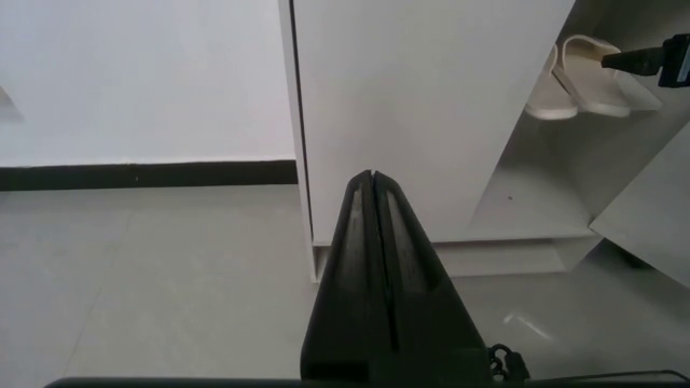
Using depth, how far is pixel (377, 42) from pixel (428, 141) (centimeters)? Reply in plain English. About 13.4 centimetres, straight-line.
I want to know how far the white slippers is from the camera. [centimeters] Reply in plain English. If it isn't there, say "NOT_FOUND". Approximately 45.7 centimetres.
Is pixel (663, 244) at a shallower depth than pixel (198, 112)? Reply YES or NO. YES
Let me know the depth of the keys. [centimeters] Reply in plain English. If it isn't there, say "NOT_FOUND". NOT_FOUND
